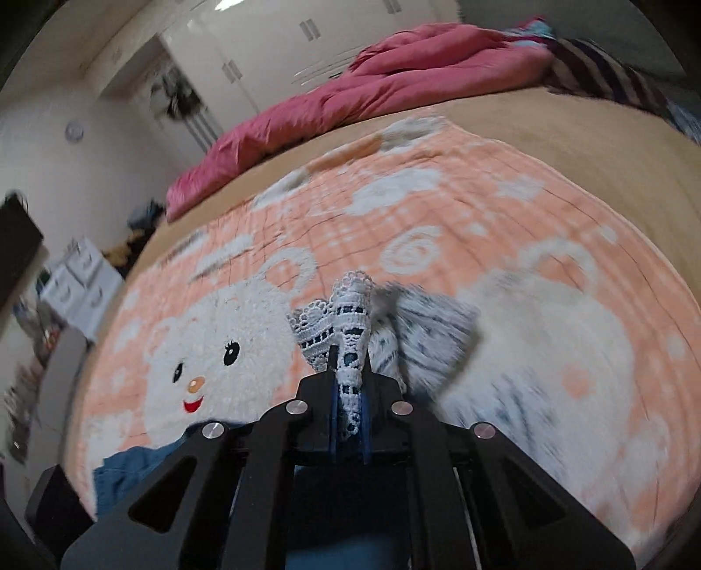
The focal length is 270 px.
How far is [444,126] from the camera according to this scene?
432mm

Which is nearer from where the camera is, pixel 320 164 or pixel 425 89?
pixel 320 164

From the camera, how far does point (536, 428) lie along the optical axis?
0.120 meters

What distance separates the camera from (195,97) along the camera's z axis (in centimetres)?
213.2

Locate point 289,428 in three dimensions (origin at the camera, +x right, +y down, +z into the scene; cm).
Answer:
(-1.7, 4.1, 7.0)

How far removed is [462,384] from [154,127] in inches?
151.38

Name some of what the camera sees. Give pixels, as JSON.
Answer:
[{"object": "lace hem", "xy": [350, 315]}]

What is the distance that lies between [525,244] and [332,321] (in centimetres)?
19.3

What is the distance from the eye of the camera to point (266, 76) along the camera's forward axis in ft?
5.927

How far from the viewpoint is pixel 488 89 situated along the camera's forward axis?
521mm

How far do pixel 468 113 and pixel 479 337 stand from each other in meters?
0.545

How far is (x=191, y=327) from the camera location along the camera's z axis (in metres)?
0.367

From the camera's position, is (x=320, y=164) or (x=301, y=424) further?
(x=320, y=164)

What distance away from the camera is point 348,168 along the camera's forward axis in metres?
0.463

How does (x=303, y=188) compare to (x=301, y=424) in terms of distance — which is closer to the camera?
(x=301, y=424)

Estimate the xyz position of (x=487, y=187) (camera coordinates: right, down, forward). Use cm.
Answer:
(16.9, -12.1, 27.8)

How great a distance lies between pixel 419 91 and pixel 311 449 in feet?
2.722

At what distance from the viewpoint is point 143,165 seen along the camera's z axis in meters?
2.096
